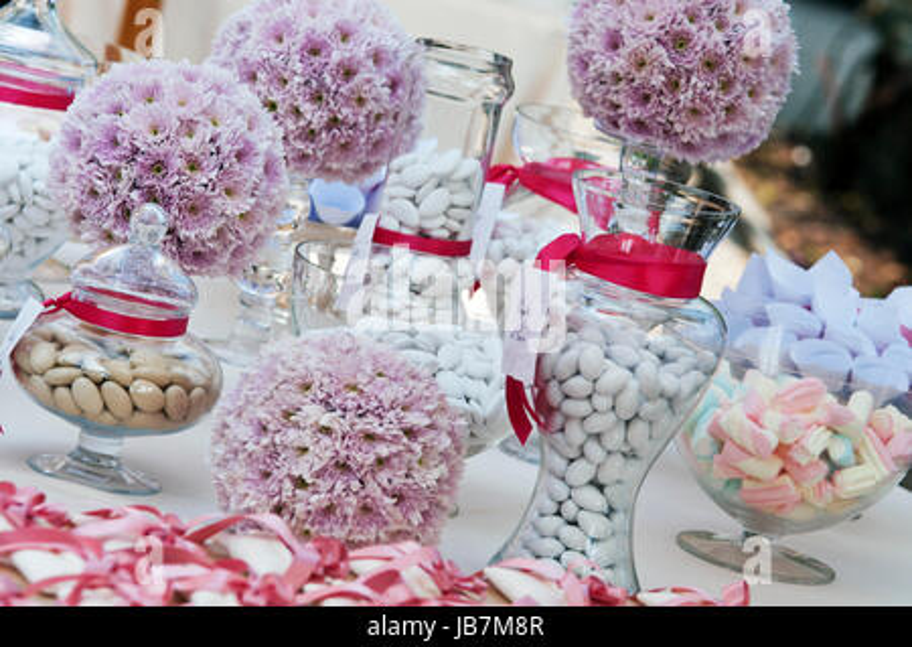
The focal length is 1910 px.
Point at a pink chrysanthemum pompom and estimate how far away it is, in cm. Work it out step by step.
Position in the image: (339, 443)
Edge pixels: (217, 414), (461, 471)
Span in the image = √((461 - 217)² + (471 - 414)²) = 251 px
Actual span ≈ 15.1 cm
Distance from the camera = focal length · actual span / span in the image = 1910 · 15.1 / 251 = 114.9 cm
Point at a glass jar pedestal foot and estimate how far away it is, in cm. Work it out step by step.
Position in the image: (740, 554)
Edge pixels: (677, 538), (833, 577)
Span in the image = √((833 - 677)² + (577 - 538)²) = 161 px
Actual span ≈ 11.6 cm
Distance from the camera = focal length · actual span / span in the image = 1910 · 11.6 / 161 = 137.6 cm
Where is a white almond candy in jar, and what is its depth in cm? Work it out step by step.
Position in the image: (623, 362)
Edge pixels: (574, 560), (667, 183)
Span in the image = √((667 - 574)² + (560 - 183)²) = 388 px
Actual span ≈ 24.3 cm
Distance from the camera = focal length · actual span / span in the image = 1910 · 24.3 / 388 = 119.6 cm
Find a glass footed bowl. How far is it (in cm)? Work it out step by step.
Position in the image: (118, 357)
Edge pixels: (92, 485), (150, 205)
Span in the image = √((150 - 92)² + (485 - 205)²) = 286 px
Actual span ≈ 18.1 cm
Distance from the camera = focal length · actual span / span in the image = 1910 · 18.1 / 286 = 120.9 cm
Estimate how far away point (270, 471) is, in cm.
115.0
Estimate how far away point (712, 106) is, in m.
1.464
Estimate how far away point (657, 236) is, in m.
1.198
